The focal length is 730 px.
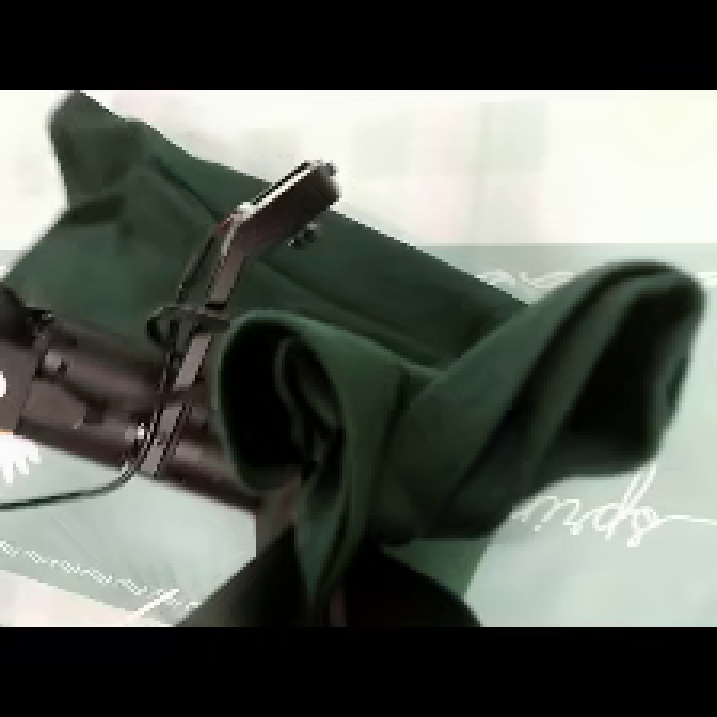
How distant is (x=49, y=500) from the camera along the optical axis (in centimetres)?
58.7

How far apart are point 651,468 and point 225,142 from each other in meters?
0.336

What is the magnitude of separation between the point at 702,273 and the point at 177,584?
0.387 meters

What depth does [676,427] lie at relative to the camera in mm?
364

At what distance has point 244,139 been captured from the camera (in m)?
0.490

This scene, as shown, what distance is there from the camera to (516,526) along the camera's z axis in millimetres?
402

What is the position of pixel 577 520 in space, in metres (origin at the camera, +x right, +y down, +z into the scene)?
(0.140, 0.064, 0.386)

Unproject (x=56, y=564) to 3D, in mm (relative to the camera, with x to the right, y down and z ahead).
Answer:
(-206, 135, 593)

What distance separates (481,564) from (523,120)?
9.68 inches

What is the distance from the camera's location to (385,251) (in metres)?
0.439

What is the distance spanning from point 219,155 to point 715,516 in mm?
372

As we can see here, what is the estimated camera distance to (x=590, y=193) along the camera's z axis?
385mm

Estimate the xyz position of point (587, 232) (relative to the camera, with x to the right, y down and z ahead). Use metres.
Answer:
(0.145, -0.088, 0.387)

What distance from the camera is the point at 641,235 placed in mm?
373

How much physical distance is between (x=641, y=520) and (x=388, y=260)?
0.653ft

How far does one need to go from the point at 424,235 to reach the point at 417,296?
0.036 metres

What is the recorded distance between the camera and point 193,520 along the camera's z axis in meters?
0.516

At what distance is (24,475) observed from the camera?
2.004ft
